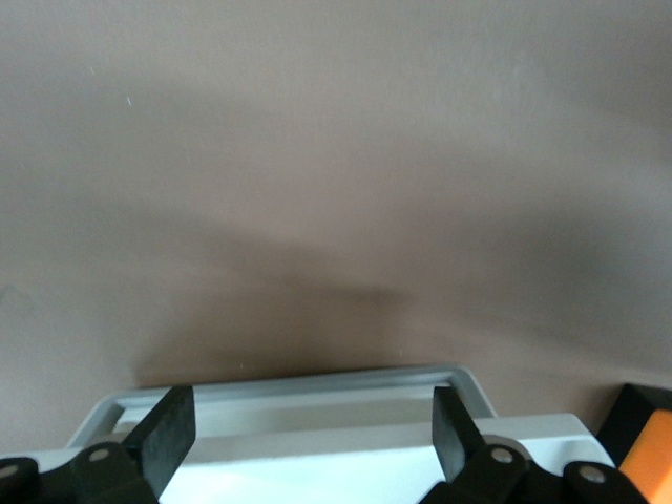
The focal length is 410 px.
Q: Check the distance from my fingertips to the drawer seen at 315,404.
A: 14.7 cm.
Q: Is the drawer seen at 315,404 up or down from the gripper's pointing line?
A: Down.
